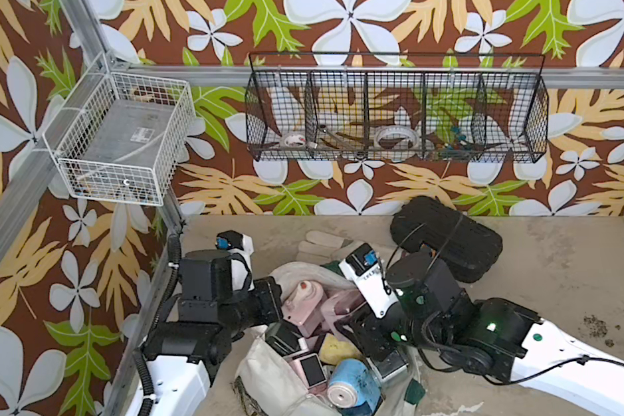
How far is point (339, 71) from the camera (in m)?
0.932
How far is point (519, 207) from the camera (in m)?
1.246
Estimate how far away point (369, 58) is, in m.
0.938
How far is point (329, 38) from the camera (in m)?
0.913
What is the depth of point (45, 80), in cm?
79.4
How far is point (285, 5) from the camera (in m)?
0.863
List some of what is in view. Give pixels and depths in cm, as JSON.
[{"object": "white tape roll in basket", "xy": [407, 135], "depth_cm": 99.6}, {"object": "black wire basket", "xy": [311, 105], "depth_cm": 98.5}]
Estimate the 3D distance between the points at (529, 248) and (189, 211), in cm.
86.0
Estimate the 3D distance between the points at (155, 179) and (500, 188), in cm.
77.5
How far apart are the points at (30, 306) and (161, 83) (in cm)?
46.7
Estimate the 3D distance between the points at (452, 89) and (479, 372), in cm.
63.7
